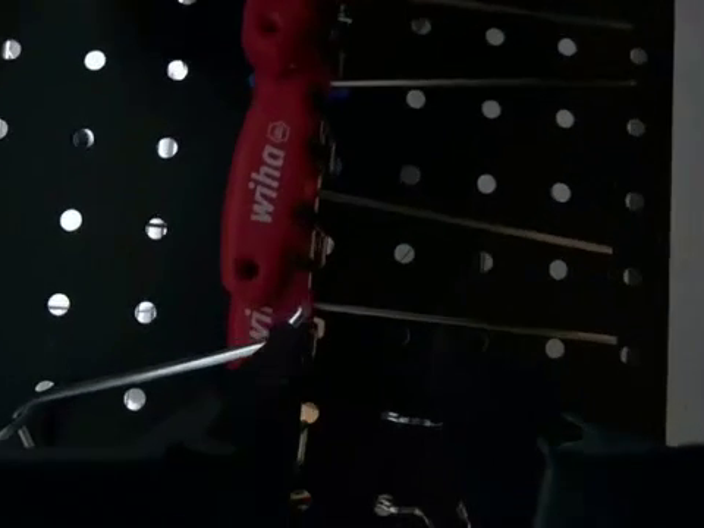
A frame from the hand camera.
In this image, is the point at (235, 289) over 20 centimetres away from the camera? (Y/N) N.
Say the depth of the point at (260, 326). Approximately 15.1 centimetres.
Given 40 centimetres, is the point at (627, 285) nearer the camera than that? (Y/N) Y.
